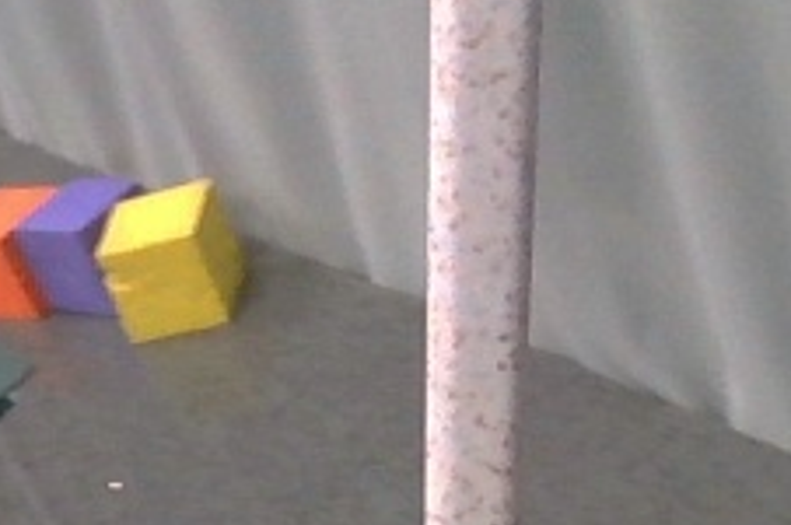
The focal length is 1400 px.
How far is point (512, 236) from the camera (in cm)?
8.4
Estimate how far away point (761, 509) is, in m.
0.525
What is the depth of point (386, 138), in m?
0.677
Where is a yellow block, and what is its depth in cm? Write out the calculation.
Location: (169, 257)
Edges: (154, 195), (188, 331)
Apparent size = √((188 − 154)² + (331 − 195)²) = 140 px
Real size ≈ 8.0 cm
Depth = focal length × real size / apparent size = 1400 × 8.0 / 140 = 80.0 cm
